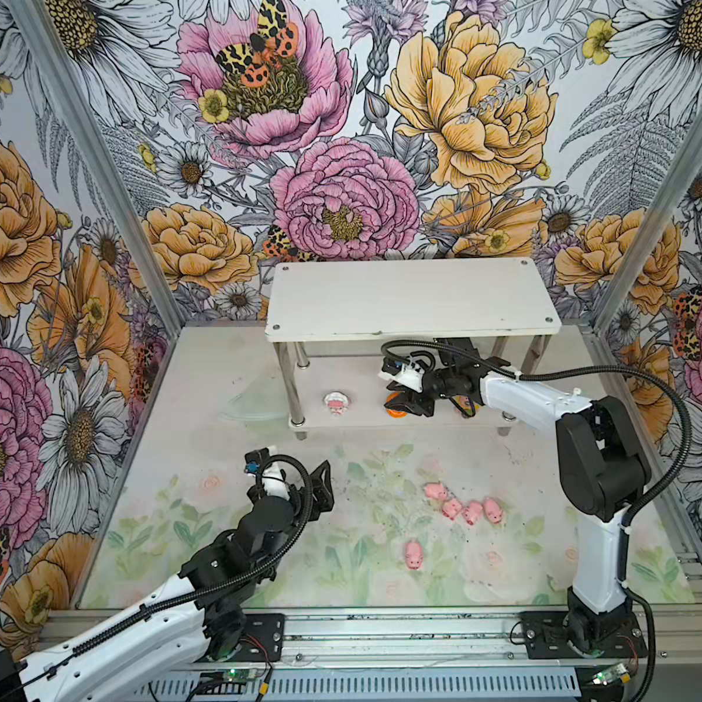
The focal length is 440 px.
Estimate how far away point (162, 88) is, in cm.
81.8
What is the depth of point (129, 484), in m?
0.925
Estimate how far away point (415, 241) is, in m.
1.070
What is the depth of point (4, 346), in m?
0.679
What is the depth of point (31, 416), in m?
0.734
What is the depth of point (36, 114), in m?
0.743
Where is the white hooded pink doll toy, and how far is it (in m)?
(336, 402), 0.922 m
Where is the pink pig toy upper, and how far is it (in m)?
(436, 491), 0.900 m
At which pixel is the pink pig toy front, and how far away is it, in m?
(413, 553), 0.826 m
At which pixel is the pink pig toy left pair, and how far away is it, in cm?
(450, 508), 87.4 cm
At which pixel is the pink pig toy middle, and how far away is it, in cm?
(472, 512), 87.0 cm
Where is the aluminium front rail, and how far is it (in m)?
(685, 634), 0.773 m
